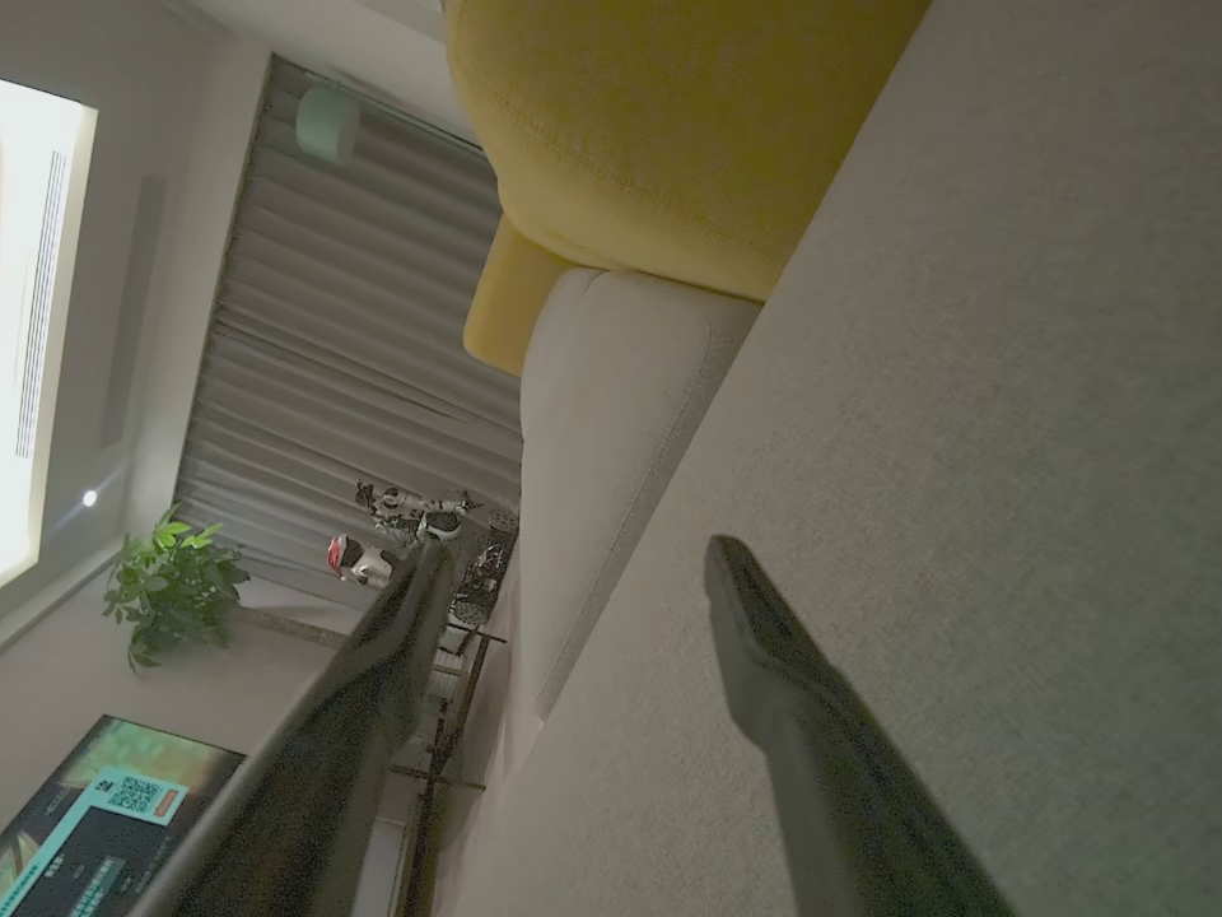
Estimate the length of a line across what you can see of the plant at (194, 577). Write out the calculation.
Actual size: about 70.7 cm
Endpoints: (116, 618), (239, 555)
Size in pixels = sqrt((239 - 116)^2 + (618 - 555)^2) = 138 px
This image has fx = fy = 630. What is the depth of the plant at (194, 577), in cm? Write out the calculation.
Depth = focal length * actual size / size in pixels = 630 * 70.7 / 138 = 322.8 cm
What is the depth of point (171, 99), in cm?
304.5
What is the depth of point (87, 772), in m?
2.581
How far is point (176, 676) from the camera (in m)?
3.310
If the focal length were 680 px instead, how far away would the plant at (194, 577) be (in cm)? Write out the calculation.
Depth = focal length * actual size / size in pixels = 680 * 70.7 / 138 = 348.4 cm
